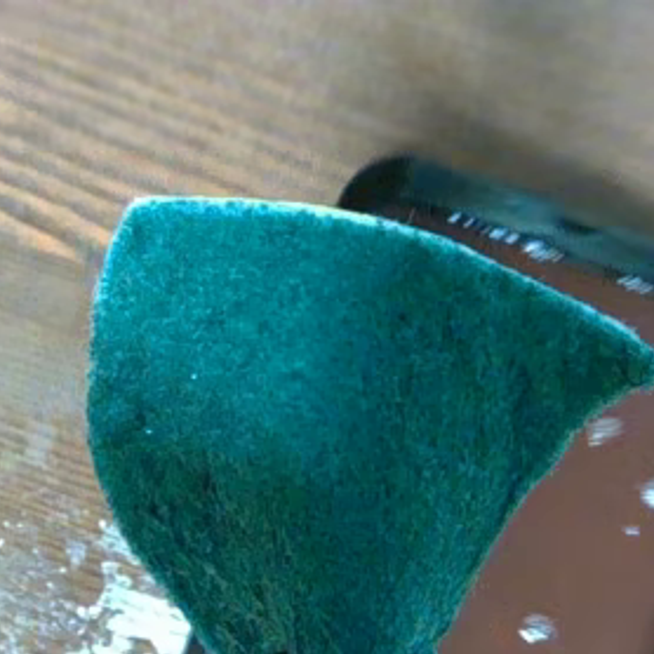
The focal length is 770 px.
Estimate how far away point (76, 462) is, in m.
0.307
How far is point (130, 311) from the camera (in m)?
0.096
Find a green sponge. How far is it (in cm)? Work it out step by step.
Location: (346, 384)
Endpoints: (162, 583), (439, 235)
Size in pixels = √((439 - 162)² + (583 - 235)²) = 445 px
True size ≈ 5.4 cm
Depth = focal length × true size / size in pixels = 770 × 5.4 / 445 = 9.3 cm
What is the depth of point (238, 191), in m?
0.312
